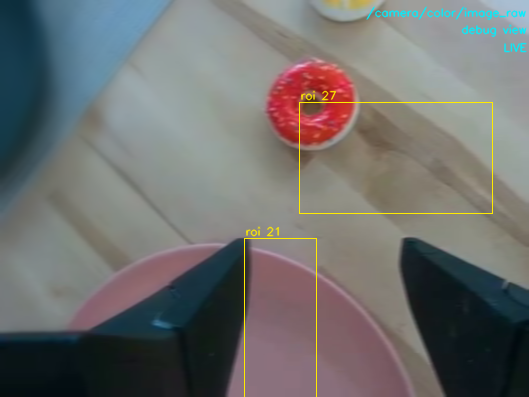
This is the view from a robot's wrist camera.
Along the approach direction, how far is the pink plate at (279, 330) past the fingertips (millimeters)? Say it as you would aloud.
Sixty-six millimetres.
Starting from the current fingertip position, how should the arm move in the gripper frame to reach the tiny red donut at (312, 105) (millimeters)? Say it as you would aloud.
Four millimetres left, then thirty-four millimetres up, then one hundred nine millimetres forward.
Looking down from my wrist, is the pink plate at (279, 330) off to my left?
Yes.
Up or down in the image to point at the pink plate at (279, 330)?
Down.
